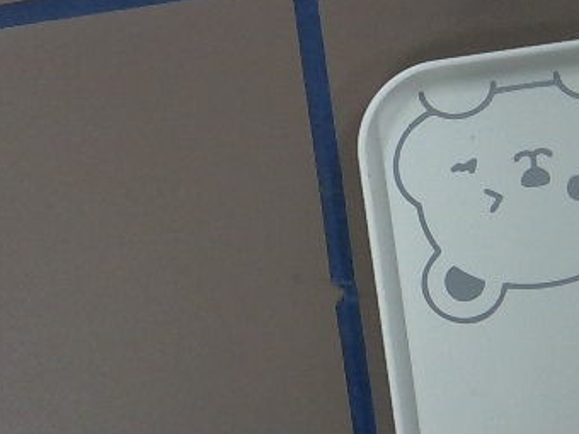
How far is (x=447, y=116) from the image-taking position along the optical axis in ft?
1.081

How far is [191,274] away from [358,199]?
0.078 meters

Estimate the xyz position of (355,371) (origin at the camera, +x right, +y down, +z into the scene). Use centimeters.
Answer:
(2.8, 6.6, 34.5)

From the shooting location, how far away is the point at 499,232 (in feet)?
1.105

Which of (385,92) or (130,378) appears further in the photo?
(130,378)

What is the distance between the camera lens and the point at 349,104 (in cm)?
33.0

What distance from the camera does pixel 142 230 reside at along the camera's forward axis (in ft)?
1.099

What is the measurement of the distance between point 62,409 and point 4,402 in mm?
26

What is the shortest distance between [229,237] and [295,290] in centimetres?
3.6

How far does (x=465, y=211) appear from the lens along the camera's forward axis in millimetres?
335

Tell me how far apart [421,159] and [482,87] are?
3.8cm

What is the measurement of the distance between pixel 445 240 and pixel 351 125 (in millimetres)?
62

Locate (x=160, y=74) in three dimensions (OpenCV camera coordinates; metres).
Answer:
(-0.054, -0.060, 0.326)

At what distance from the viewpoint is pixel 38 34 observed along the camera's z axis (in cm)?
32.3

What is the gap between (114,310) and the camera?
339 mm

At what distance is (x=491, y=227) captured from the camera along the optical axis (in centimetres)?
33.6

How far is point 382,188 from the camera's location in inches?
12.97

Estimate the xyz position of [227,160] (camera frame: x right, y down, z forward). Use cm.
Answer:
(-2.6, -2.4, 33.2)

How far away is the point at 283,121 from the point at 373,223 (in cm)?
5.6
